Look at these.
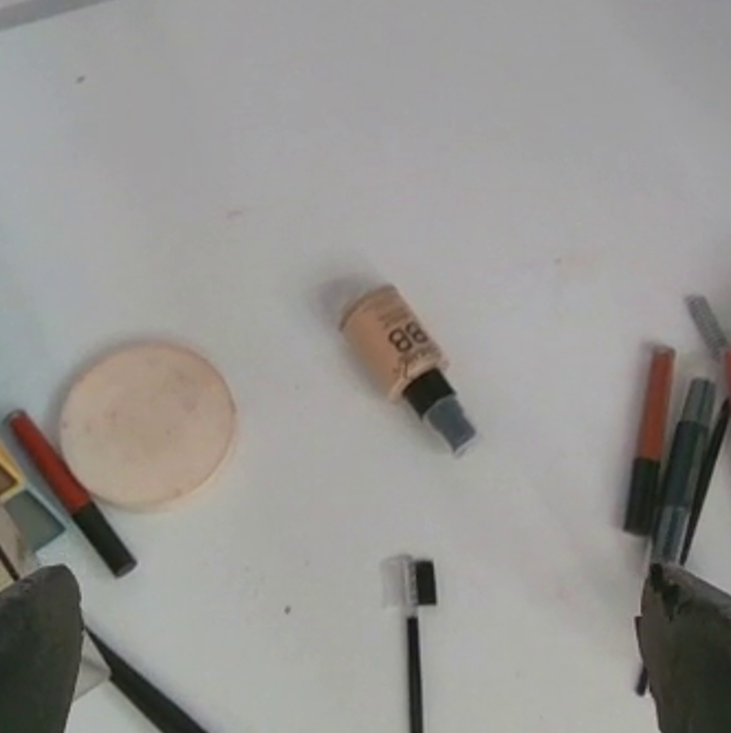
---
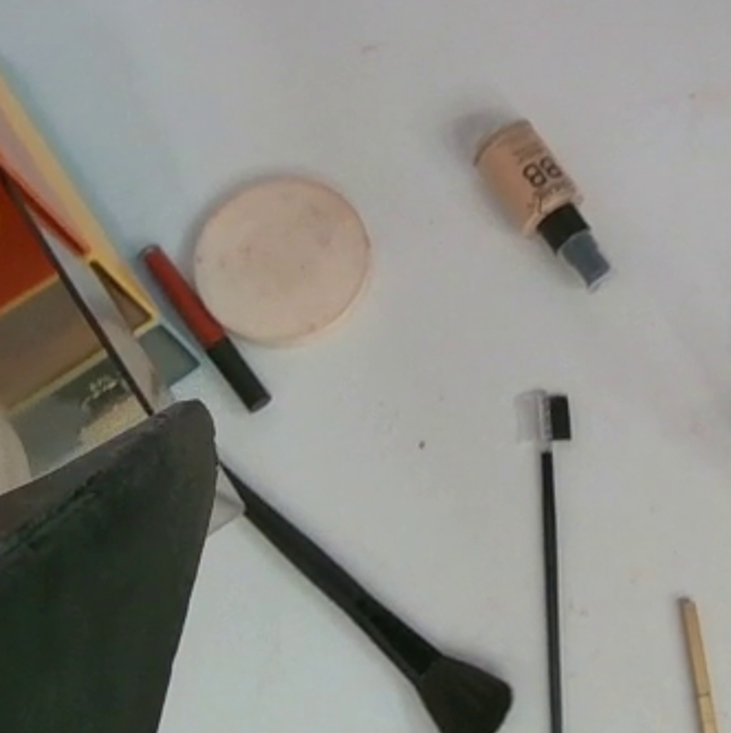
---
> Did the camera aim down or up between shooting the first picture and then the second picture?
down
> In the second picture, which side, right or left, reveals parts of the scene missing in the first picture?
left
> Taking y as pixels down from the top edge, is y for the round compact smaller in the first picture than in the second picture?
no
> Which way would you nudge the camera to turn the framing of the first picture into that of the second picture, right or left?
left
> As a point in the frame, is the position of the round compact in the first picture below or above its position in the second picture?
below
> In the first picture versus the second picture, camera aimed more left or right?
right
